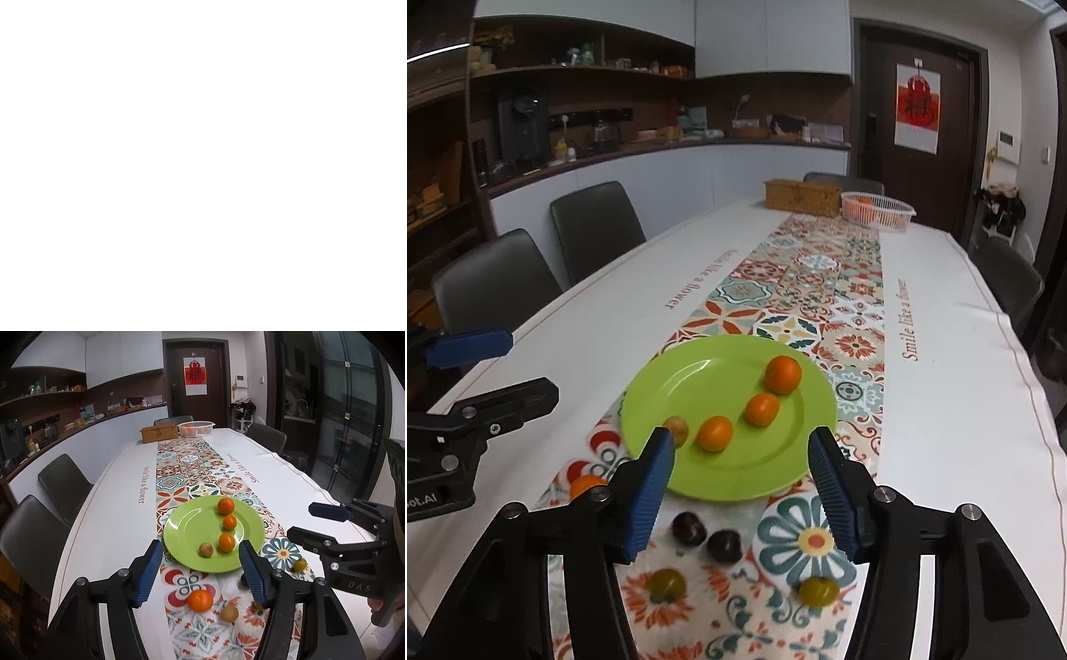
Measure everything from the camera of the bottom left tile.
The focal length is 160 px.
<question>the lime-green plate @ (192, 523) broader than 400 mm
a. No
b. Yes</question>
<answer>a</answer>
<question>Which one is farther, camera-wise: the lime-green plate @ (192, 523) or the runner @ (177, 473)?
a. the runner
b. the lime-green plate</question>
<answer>a</answer>
